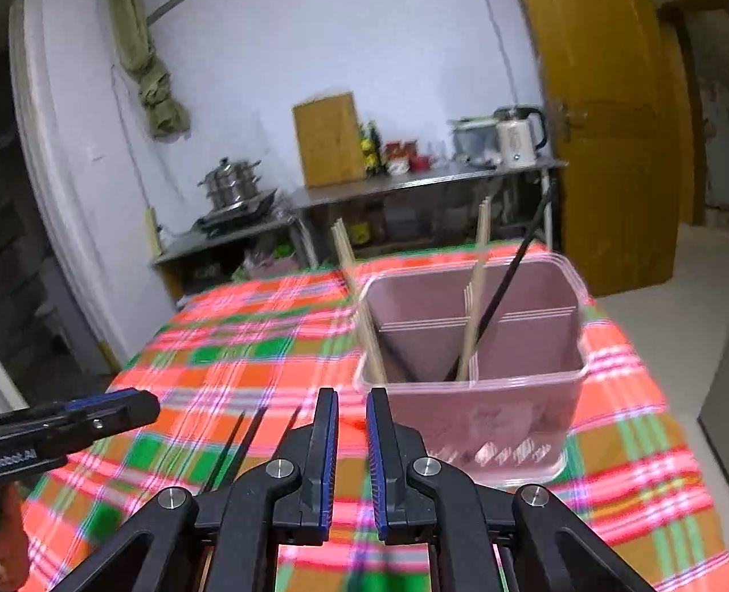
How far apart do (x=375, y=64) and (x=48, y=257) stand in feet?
6.532

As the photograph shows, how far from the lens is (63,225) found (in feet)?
3.220

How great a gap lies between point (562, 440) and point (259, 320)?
1.535 ft

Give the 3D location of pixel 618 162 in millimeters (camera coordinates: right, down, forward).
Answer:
(1161, -619, 1201)

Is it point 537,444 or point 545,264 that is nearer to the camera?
point 537,444

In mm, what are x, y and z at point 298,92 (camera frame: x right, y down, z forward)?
(-313, -1004, 1494)

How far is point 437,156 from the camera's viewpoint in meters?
1.605

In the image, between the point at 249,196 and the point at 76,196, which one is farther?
the point at 249,196

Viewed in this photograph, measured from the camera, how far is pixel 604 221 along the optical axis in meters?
1.332

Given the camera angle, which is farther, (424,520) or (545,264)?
(545,264)

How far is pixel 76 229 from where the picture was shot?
101.7 cm

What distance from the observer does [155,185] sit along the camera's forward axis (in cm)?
142.0

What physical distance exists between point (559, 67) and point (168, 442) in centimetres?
169.1

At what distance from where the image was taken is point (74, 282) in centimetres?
110.7

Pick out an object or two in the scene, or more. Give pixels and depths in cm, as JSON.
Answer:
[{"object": "kettle", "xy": [517, 140], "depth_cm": 114.5}, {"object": "pink divided utensil holder", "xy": [488, 414], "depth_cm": 19.2}]

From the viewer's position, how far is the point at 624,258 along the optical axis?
1408 millimetres

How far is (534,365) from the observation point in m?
0.219

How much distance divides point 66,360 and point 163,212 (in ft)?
5.691
